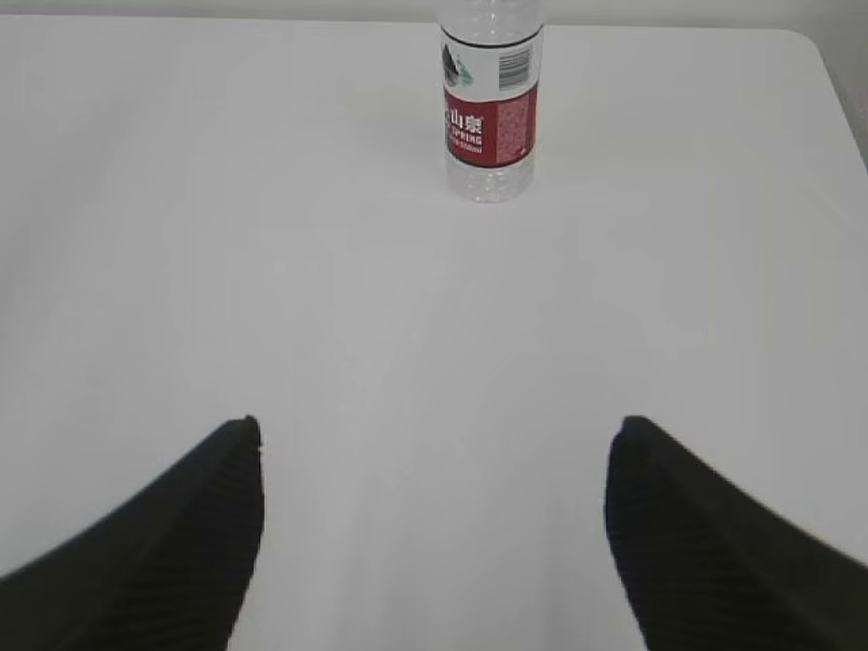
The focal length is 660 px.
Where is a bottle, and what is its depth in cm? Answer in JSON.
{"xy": [492, 37], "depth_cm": 37.8}
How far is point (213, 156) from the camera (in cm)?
52.1
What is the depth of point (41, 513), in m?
0.35
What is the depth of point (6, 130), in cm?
55.2
